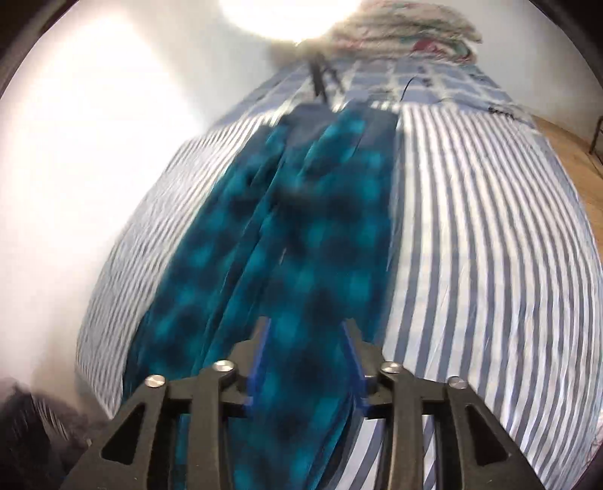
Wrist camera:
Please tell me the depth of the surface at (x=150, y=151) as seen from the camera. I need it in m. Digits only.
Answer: 0.550
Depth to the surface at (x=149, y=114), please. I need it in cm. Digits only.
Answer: 49.9
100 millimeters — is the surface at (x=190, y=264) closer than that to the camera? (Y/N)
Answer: N
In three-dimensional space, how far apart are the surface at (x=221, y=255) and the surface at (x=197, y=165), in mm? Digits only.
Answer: 351
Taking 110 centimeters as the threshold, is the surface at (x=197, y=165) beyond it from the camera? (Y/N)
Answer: N
